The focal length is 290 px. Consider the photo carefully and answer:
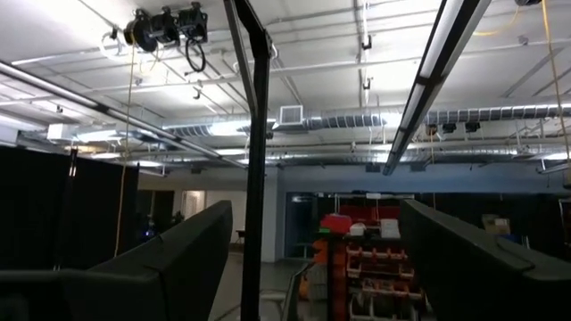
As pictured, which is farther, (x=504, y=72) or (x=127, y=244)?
(x=504, y=72)

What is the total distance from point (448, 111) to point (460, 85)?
0.352 metres

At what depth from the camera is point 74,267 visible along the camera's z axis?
2.031m

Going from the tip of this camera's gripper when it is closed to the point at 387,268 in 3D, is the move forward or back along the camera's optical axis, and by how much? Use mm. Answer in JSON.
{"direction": "forward", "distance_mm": 2033}

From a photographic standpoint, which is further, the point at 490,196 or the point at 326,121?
the point at 490,196

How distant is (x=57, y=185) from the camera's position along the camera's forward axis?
195.0cm

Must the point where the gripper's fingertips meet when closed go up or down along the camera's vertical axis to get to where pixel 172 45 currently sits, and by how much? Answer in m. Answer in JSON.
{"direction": "up", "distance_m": 1.102}

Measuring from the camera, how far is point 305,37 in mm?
2866

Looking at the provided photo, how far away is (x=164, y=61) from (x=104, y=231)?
6.406ft

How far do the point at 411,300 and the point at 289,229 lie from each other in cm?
340.1

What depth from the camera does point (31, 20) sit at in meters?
2.666

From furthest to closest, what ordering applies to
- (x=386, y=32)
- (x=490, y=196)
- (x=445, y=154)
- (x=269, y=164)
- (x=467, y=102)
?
(x=269, y=164), (x=445, y=154), (x=490, y=196), (x=467, y=102), (x=386, y=32)

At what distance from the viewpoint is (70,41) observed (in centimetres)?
294.6

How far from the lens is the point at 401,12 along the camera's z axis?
2.492 meters

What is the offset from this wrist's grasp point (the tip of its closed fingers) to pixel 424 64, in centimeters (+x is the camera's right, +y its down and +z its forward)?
(88.6, -65.6, 175.7)

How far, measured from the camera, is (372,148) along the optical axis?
514.9 centimetres

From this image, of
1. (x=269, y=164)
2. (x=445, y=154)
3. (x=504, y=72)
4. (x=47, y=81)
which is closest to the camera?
(x=47, y=81)

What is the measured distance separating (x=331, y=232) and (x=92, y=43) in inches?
121.74

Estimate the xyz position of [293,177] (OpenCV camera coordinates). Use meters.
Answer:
(0.133, 0.299, 5.693)

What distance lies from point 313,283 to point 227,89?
2.580 m

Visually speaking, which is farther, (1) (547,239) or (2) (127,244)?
(1) (547,239)

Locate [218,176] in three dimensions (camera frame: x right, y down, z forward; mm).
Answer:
(-1264, 249, 5361)

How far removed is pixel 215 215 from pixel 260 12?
9.226 ft

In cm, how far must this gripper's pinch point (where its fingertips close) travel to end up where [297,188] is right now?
548.3

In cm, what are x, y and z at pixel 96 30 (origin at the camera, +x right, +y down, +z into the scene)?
(-184.7, -128.6, 278.6)

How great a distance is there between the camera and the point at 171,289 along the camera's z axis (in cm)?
6.3

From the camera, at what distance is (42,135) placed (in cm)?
512.3
